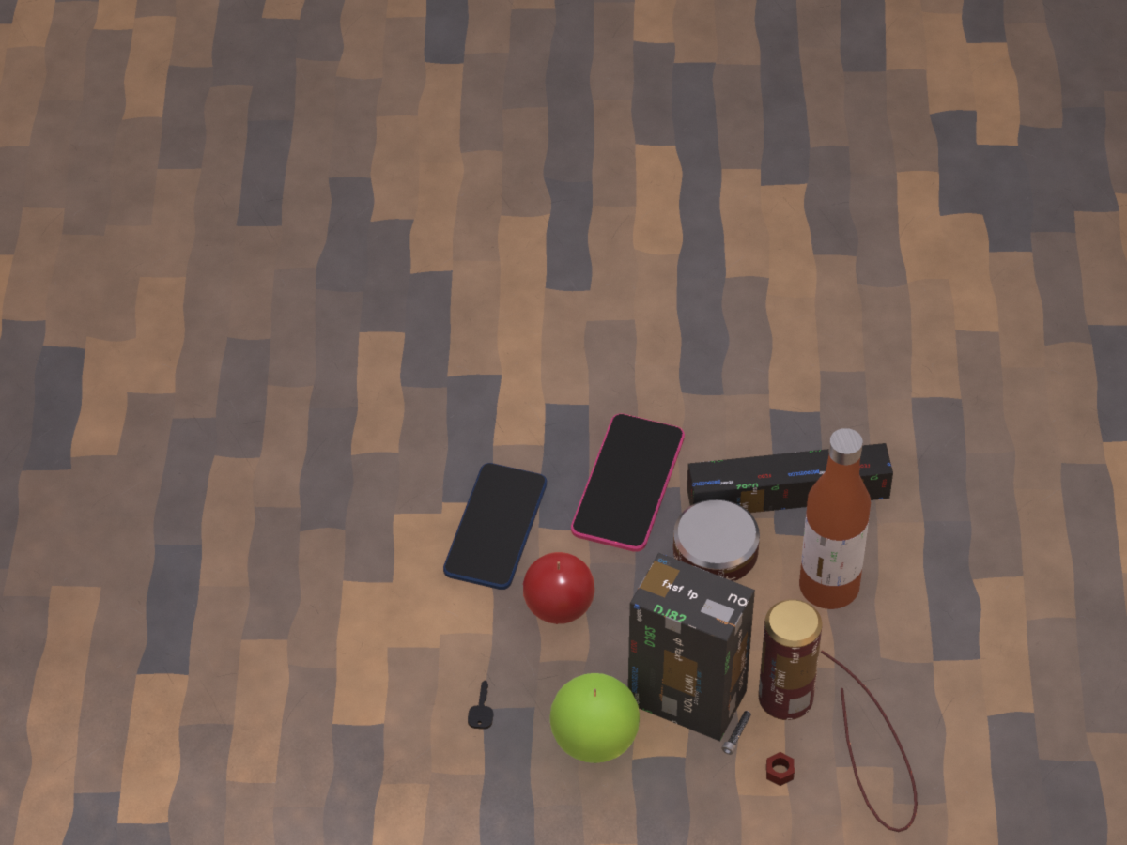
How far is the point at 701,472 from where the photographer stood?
9.472 feet

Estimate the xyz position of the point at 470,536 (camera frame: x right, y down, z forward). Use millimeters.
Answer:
(-93, 114, 2885)

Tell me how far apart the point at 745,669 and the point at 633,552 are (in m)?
0.207

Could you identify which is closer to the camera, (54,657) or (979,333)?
(54,657)

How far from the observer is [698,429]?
2977 mm

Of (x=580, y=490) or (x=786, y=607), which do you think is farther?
(x=580, y=490)

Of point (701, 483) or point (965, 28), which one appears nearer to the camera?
point (701, 483)

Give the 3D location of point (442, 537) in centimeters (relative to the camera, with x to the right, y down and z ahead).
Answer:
(-12.1, 11.5, 289.4)

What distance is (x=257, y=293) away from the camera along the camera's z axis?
3094 mm

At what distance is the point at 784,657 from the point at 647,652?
127 millimetres

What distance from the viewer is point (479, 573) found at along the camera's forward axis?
9.373 ft

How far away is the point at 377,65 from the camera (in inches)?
130.15

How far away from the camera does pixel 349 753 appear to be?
273.9cm

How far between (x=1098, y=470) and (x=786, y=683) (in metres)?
0.455

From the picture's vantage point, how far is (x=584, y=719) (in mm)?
2677

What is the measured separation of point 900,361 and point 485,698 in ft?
1.965

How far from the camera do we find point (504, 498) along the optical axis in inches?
114.72
